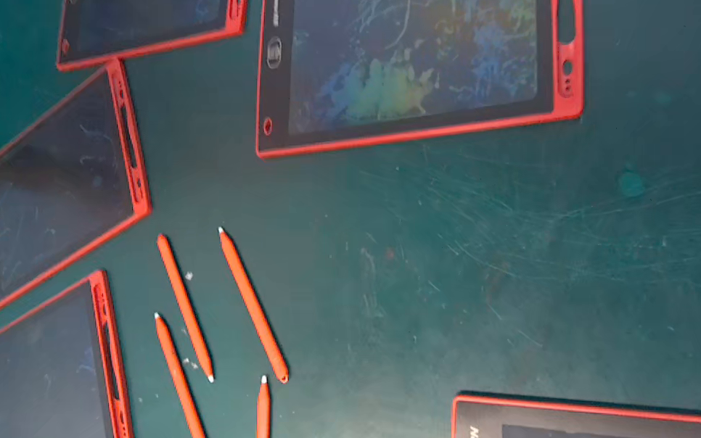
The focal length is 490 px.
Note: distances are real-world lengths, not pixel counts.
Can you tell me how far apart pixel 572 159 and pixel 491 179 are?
0.045 meters

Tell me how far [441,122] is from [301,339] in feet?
0.527

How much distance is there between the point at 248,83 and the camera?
0.387 m

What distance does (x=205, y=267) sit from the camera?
14.81 inches

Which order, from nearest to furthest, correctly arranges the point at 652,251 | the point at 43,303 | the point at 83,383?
the point at 652,251, the point at 83,383, the point at 43,303

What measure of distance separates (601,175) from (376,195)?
13.4cm

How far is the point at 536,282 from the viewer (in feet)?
0.864

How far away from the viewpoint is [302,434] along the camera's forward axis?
314mm

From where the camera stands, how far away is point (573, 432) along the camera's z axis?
0.240 meters

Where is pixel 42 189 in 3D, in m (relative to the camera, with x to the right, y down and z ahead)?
(-0.286, -0.024, 0.482)

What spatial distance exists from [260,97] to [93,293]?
212 millimetres

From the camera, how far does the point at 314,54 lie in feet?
1.184

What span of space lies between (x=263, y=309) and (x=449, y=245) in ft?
0.457

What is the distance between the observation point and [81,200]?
45.3 centimetres

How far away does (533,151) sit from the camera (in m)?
0.277

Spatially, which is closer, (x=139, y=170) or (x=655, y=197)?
(x=655, y=197)

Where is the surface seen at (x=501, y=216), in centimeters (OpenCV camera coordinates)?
(8.9, -0.1, 27.9)

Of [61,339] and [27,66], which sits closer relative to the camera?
[61,339]

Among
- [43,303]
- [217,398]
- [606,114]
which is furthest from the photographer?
[43,303]

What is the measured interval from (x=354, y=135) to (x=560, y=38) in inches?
5.38

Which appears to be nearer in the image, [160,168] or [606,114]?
[606,114]

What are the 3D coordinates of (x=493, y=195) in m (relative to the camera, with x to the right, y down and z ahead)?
(0.085, -0.013, 0.283)

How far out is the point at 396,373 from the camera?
29.2cm
